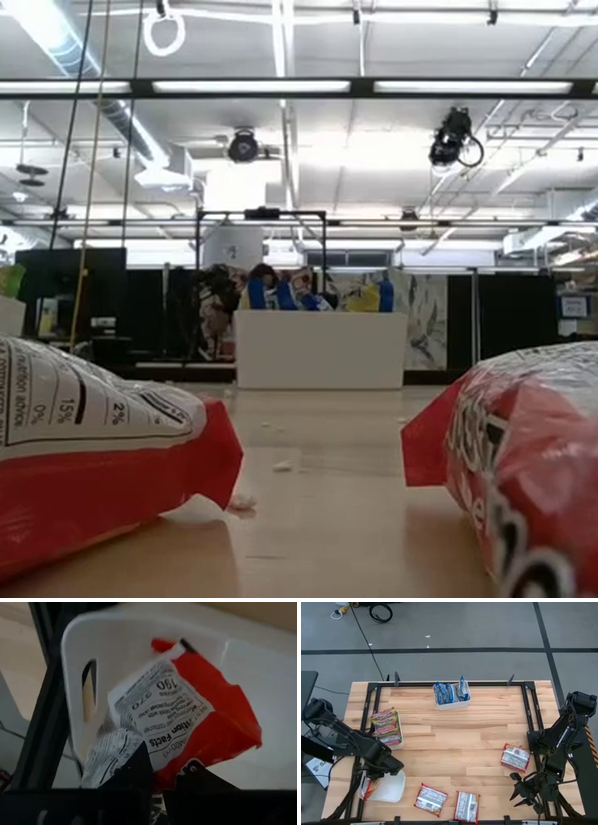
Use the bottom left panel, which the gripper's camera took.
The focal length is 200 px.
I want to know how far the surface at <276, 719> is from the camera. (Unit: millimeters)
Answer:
Roughly 184 millimeters.
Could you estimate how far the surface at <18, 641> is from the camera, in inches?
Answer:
About 9.0 inches from the camera.
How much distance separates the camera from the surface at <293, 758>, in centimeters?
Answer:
20.5 centimeters from the camera.
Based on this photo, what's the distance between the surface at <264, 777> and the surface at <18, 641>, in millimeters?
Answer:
Straight line: 331 millimeters.
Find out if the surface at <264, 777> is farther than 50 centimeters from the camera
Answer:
no
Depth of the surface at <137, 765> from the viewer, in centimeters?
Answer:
It's 7.4 centimeters away.
